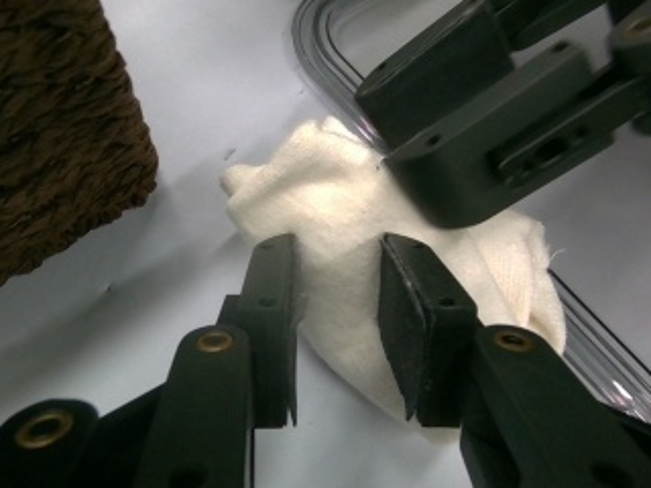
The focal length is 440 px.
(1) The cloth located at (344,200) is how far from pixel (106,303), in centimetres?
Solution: 7.2 cm.
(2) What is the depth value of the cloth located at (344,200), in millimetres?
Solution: 91 mm.
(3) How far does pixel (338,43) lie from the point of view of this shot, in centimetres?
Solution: 16.1 cm.
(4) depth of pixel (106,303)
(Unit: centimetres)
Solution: 11.5 cm.
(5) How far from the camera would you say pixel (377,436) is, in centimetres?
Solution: 11.8 cm.
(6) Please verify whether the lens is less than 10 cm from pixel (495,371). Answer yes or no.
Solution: Yes.
